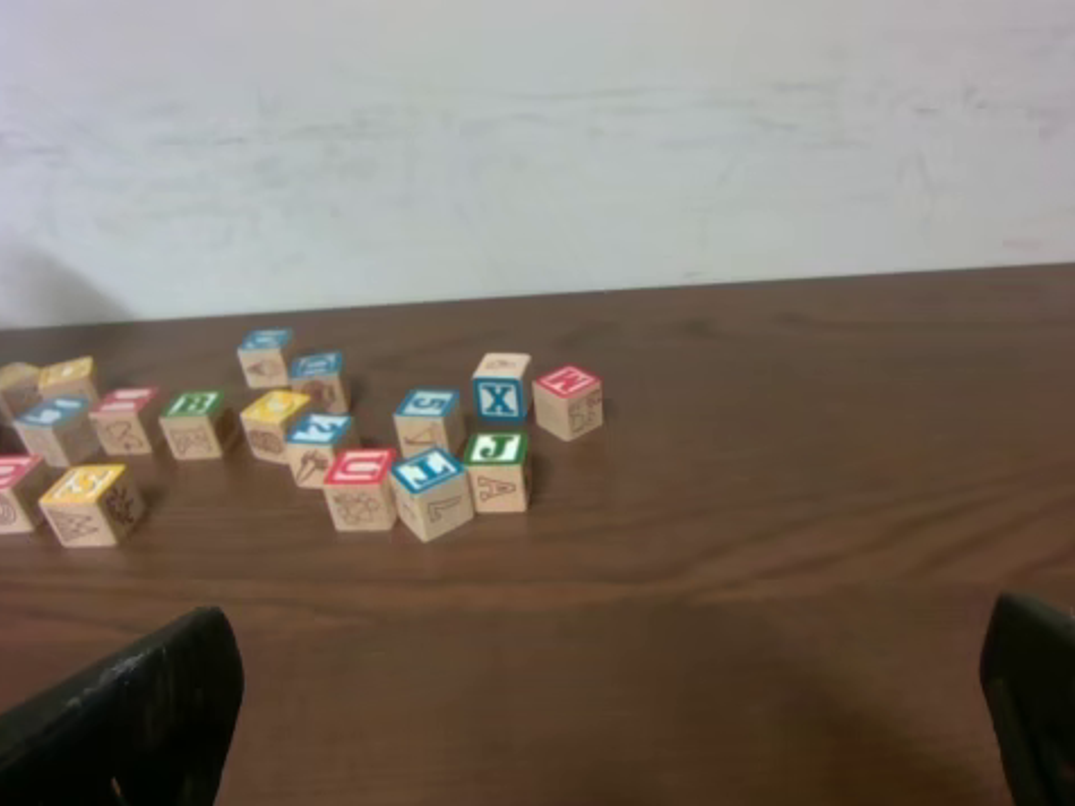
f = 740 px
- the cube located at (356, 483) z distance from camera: 35.9 centimeters
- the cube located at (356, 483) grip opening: 3.4 centimeters
